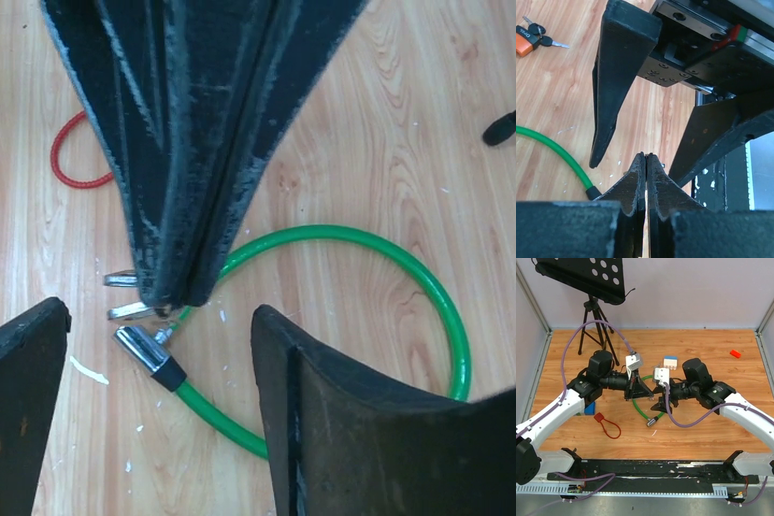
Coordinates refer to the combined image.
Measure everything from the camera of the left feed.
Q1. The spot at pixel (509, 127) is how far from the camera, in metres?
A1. The depth is 0.423 m.

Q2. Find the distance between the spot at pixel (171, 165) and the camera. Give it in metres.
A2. I'd estimate 0.080 m.

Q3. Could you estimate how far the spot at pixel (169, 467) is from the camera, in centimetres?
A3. Close to 31.4 cm.

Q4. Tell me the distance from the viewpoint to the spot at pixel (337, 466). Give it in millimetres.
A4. Maybe 68 mm.

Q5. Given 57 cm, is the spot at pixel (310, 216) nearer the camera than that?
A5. yep

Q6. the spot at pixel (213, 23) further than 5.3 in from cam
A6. nope

